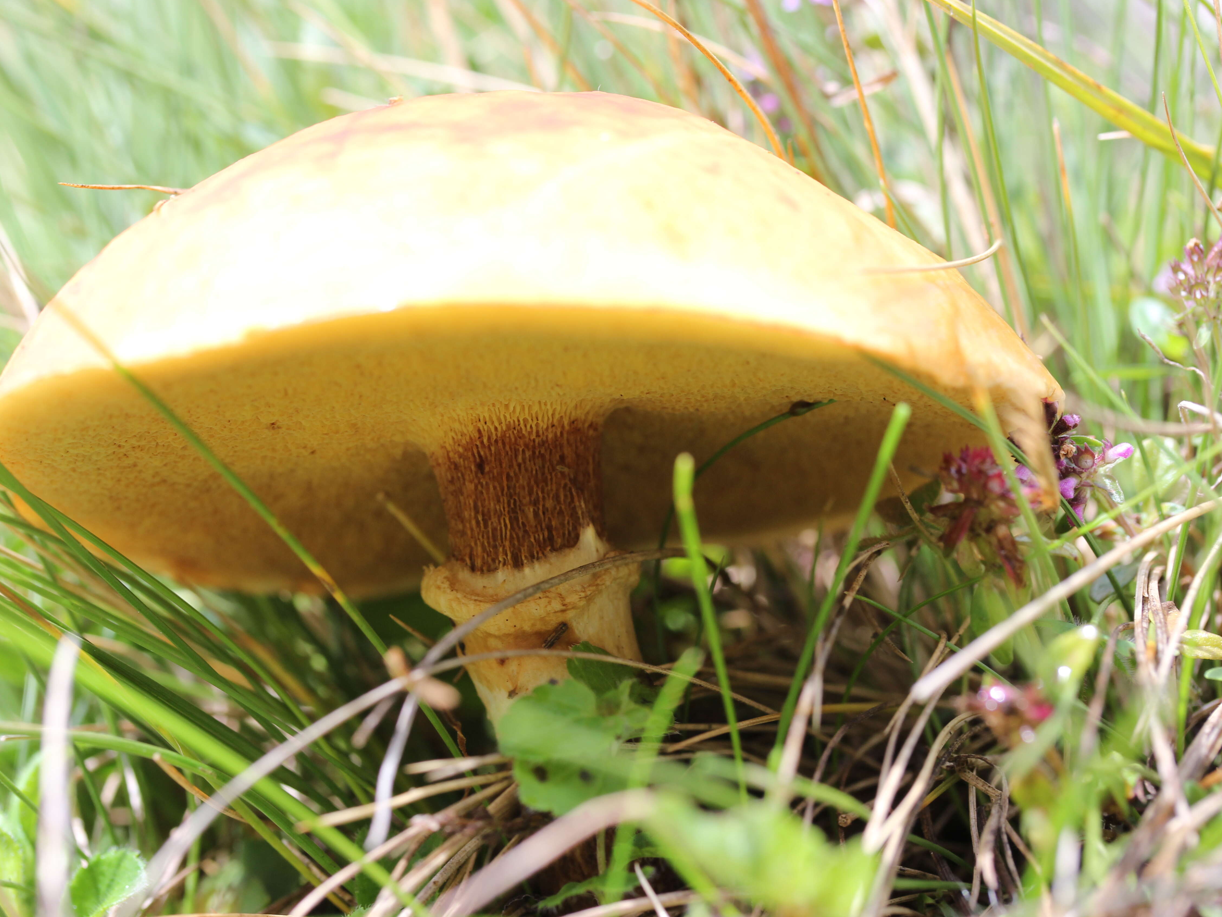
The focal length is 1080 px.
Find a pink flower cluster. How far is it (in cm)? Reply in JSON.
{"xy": [998, 500], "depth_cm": 9.8}
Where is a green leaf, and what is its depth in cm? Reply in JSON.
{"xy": [569, 742], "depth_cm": 9.5}
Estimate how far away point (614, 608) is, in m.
0.119
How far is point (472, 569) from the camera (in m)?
0.119
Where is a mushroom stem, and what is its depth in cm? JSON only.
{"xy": [524, 546], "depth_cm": 11.7}
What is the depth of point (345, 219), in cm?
8.2
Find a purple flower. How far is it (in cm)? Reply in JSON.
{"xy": [980, 508], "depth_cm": 9.8}
